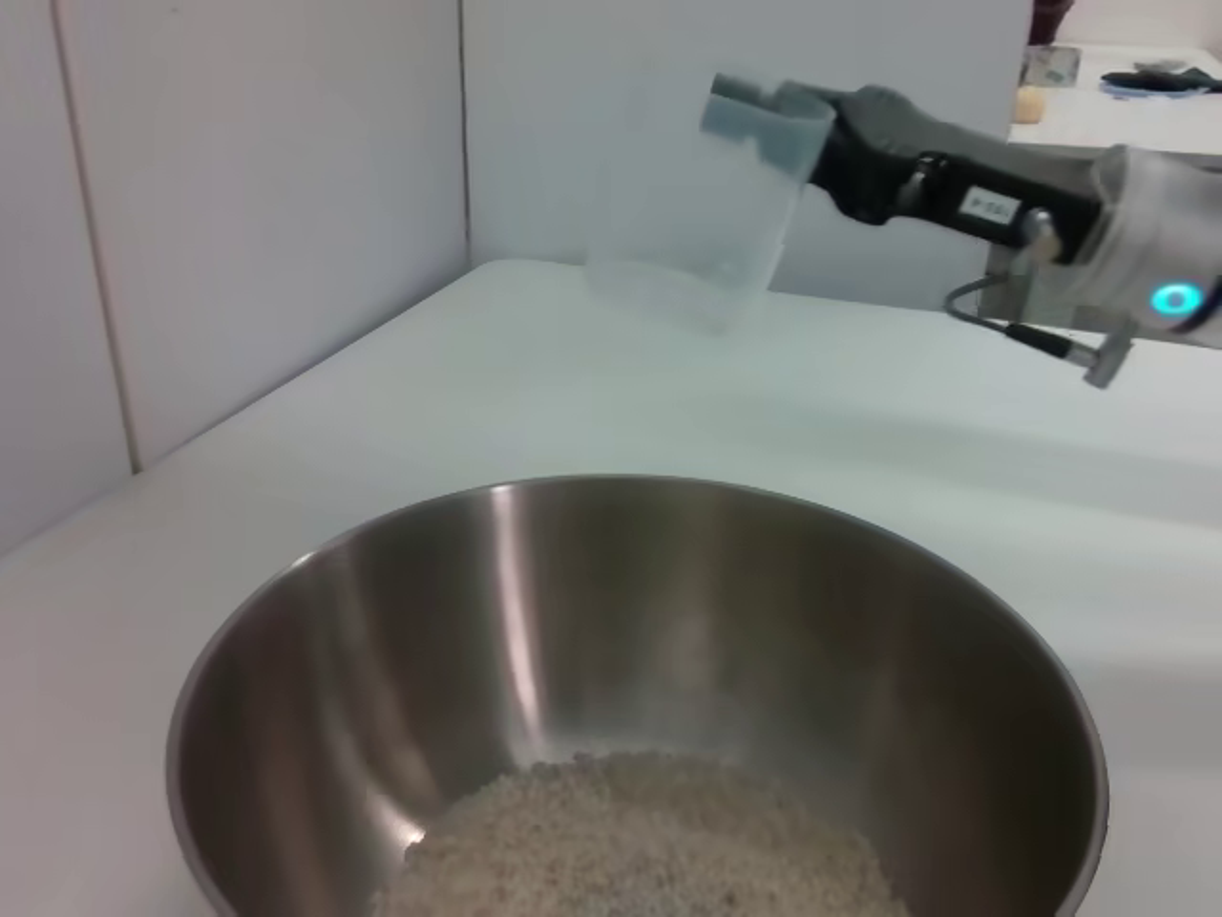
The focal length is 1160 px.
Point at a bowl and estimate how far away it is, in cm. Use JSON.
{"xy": [629, 650], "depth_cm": 39.7}
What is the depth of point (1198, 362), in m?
0.72
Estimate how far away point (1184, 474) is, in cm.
58.7
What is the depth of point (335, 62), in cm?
68.1
